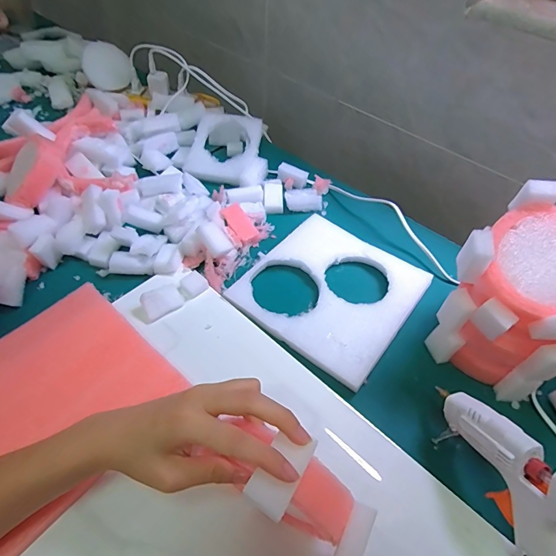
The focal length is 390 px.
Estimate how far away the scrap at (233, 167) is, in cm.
59.7
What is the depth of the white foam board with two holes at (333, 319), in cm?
45.3
